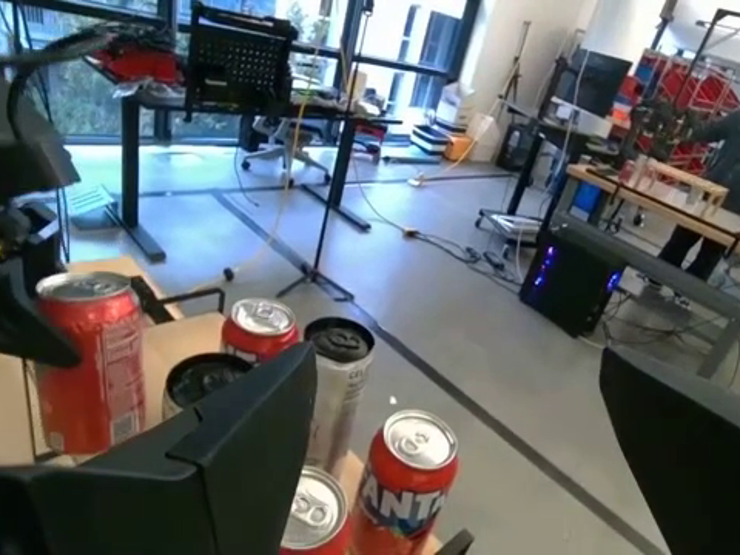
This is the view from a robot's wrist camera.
Need the left-right offset of the tall silver black-topped can near (341,338) wrt the fingertips.
[A] left by 7.4 cm
[B] right by 7.4 cm

A

Need the left-right offset of the red can near (412,461) wrt the fingertips. Answer in centimetres.

Left by 1.9 cm.

The red can near (412,461): still ahead of the fingertips after they advance 7 cm in the direction they face?
[A] Yes
[B] No

A

Estimate the camera's range to the tall silver black-topped can near (341,338).
[A] 38.0 cm
[B] 5.7 cm
[C] 10.8 cm
[D] 20.2 cm

A

Which vertical way does the arm shift, in its camera's picture, to aim straight at the red can near (412,461)?
[A] down
[B] up

A

